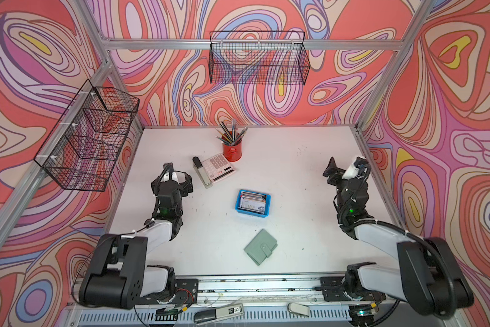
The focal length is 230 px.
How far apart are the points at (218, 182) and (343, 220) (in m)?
0.51
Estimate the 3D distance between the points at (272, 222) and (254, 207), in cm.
9.0
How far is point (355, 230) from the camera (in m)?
0.64
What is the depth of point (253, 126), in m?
1.28
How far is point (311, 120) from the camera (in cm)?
127.5
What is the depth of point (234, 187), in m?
1.00
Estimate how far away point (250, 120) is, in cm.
127.0
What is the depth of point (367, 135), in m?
1.23
